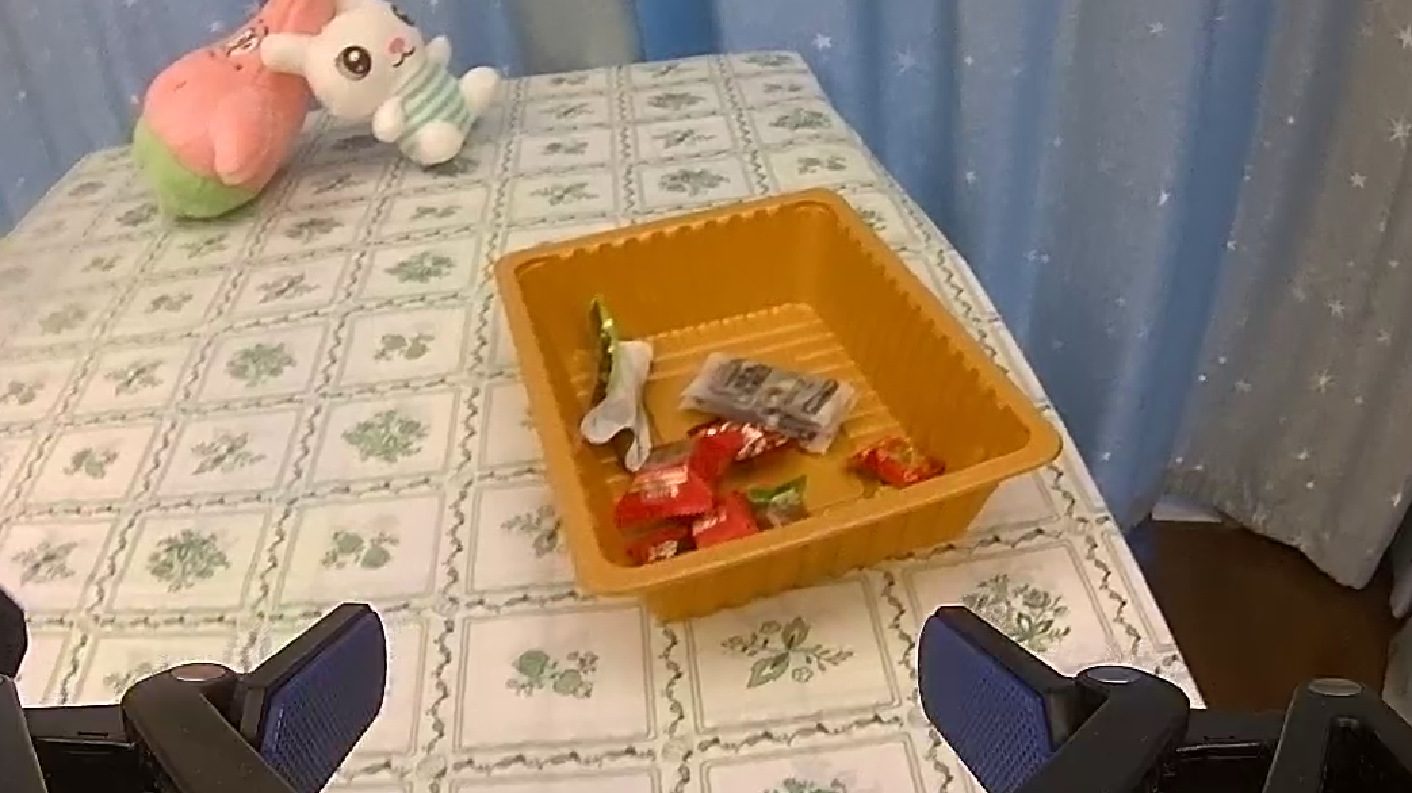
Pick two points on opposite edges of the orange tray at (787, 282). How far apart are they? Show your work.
Actual span ≈ 20.9 cm
Edges: (543, 450), (969, 336)
Apparent span = sqrt((969 - 543)^2 + (450 - 336)^2) = 441 px
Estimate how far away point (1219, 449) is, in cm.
128.2
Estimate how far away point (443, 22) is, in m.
1.05
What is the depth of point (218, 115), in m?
0.73
